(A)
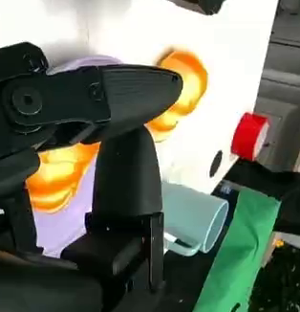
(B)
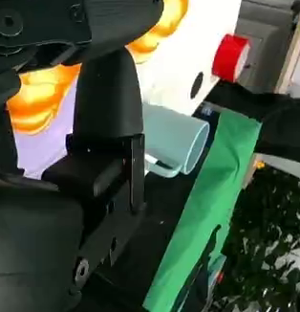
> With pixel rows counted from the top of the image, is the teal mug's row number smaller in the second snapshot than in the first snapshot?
yes
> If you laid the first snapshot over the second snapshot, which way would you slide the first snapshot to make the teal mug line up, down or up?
up
